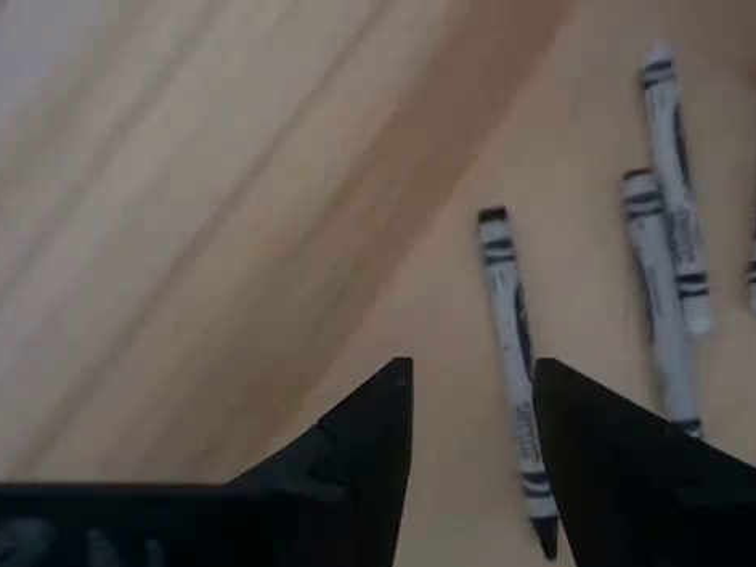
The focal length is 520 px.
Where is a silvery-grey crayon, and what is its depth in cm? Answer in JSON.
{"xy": [660, 87], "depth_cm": 14.7}
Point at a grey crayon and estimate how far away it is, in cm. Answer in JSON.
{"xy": [642, 198], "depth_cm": 14.2}
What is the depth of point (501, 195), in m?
0.145
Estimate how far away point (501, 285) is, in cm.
14.2
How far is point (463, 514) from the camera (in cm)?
13.5
